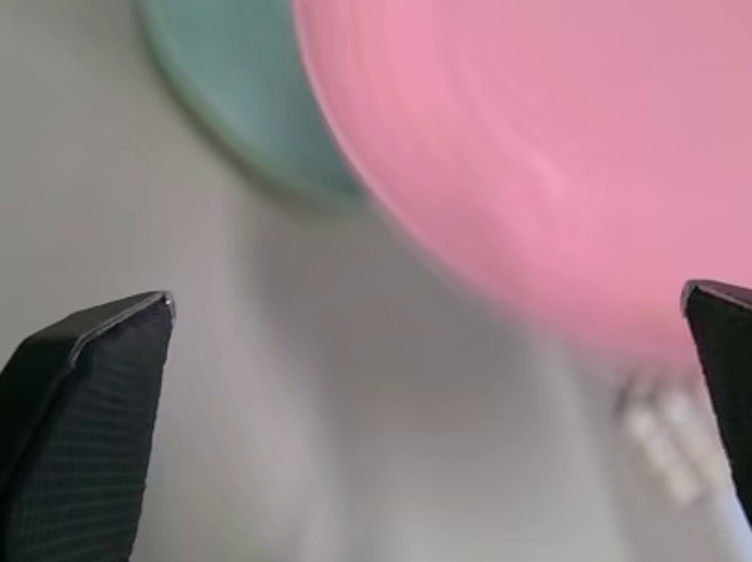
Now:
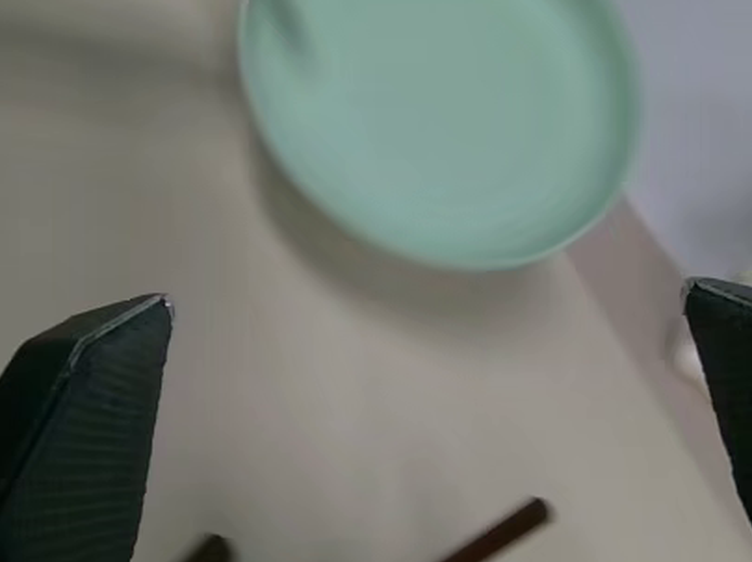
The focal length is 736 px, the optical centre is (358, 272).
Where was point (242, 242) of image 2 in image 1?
[226, 242]
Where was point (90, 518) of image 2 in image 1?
on the gripper
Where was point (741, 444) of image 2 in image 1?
on the gripper
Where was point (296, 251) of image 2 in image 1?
[280, 260]
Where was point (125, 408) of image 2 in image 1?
on the gripper
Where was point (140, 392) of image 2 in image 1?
on the gripper
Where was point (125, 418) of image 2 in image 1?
on the gripper
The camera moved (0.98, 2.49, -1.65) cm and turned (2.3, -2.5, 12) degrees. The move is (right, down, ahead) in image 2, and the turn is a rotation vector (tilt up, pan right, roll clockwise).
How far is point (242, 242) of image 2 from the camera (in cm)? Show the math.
In image 1: (226, 242)
Lens distortion: small
Corrected for the turn = (226, 242) rotated by (-2.3, 2.5, -12) degrees = (258, 296)
Disparity in y = 296 - 242 = 54 px
Pixels from centre = 296 - 272 = 24 px
Depth = (focal length · move down - pixels from centre · move ahead) / disparity = (736 · 2.49 - 24 · (-1.65)) / 54 = (1832.64 - (-39.6)) / 54 = 1872.24 / 54 = 34.7 cm
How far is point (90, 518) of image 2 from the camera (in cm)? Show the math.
In image 1: it moves with the camera, so can't triangulate
Depth by eye ≈ 7.3 cm
